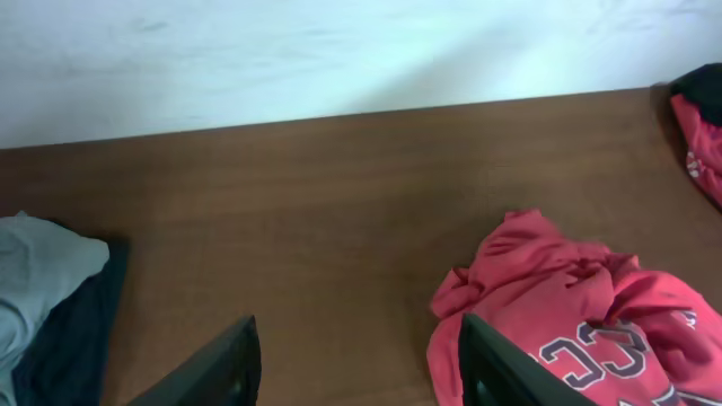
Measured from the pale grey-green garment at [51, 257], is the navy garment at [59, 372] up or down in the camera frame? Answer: Down
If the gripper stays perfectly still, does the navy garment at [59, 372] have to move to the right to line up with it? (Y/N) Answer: Y
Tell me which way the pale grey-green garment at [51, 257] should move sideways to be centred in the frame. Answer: Right
